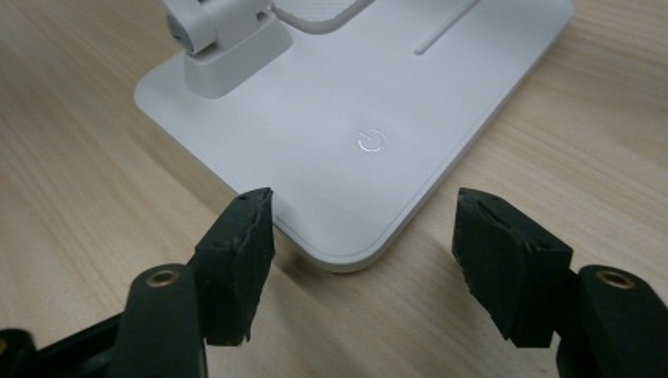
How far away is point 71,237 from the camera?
123mm

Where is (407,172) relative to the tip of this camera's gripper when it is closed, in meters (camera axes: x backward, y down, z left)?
(-0.006, -0.012, -0.017)

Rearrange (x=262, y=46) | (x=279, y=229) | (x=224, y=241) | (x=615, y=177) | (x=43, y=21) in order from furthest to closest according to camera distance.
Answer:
(x=43, y=21) → (x=262, y=46) → (x=615, y=177) → (x=279, y=229) → (x=224, y=241)

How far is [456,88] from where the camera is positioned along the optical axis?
0.445ft

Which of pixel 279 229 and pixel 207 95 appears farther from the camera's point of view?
pixel 207 95

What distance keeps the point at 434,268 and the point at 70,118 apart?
0.561ft

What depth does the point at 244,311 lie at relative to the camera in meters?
0.069

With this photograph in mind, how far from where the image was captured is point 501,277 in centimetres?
7.0

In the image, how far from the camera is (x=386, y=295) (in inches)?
4.08

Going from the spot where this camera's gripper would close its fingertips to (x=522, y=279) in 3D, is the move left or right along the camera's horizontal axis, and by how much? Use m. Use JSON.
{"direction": "right", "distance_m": 0.026}

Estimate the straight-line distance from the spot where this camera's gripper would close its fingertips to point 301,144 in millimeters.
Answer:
29

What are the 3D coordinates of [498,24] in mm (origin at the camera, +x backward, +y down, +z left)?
(-152, -74, -74)

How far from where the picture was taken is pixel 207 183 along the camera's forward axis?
0.131 m

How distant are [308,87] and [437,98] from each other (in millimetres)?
52

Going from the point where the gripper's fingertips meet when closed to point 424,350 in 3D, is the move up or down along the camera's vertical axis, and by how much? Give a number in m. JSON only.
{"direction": "down", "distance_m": 0.039}

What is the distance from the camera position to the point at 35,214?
0.426ft

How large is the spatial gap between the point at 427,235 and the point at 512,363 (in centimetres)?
4.2

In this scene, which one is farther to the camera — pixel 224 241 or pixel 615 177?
pixel 615 177

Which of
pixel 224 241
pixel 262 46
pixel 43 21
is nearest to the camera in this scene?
pixel 224 241

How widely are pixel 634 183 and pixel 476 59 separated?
0.073 metres

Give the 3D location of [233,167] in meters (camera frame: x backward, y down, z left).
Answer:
(-0.108, -0.007, 0.031)

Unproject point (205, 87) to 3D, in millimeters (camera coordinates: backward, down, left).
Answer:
(-128, -38, 48)

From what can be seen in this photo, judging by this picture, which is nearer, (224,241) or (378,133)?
(224,241)

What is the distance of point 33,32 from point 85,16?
30 millimetres

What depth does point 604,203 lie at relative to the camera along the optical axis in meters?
0.114

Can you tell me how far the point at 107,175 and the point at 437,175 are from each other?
0.419ft

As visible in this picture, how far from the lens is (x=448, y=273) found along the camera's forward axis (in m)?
0.106
